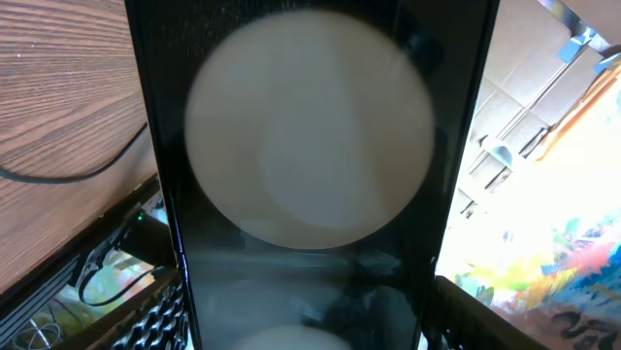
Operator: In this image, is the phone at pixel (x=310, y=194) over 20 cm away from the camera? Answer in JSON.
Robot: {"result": false}
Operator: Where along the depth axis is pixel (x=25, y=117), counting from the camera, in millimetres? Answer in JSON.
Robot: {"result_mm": 197}
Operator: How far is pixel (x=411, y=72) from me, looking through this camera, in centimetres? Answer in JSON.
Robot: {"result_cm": 6.7}
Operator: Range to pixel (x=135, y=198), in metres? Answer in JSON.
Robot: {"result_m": 0.482}
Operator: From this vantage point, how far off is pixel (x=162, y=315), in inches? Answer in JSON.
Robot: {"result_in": 3.0}
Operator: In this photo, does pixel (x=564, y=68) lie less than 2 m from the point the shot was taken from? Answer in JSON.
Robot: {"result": true}
